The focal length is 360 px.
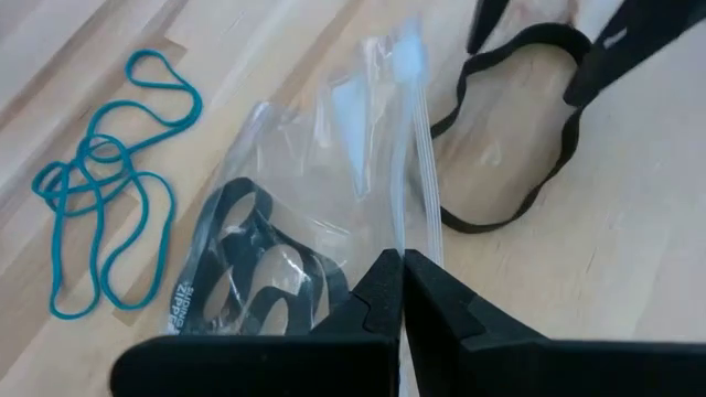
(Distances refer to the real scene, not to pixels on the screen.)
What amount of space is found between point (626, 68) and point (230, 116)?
20.1 cm

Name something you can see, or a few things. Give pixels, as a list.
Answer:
- clear zip bag (330, 189)

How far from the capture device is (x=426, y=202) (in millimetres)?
198

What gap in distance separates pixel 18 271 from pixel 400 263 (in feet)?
0.775

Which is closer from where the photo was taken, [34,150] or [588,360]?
[588,360]

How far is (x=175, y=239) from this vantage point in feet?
0.663

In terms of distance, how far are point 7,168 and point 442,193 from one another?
0.273 meters

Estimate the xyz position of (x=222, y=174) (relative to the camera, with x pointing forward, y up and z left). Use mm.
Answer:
(211, 16, 79)

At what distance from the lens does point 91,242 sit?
0.676 feet

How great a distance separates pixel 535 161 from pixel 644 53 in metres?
0.082

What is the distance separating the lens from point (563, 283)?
17.8 cm

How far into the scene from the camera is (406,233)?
197 mm

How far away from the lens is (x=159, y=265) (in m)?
0.196

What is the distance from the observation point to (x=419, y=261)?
0.091 metres

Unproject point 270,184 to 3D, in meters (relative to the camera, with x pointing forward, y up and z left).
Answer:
(0.208, 0.010, 0.050)

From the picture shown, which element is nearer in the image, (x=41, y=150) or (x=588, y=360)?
(x=588, y=360)

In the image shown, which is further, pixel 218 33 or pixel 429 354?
pixel 218 33

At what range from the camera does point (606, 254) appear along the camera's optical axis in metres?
0.181
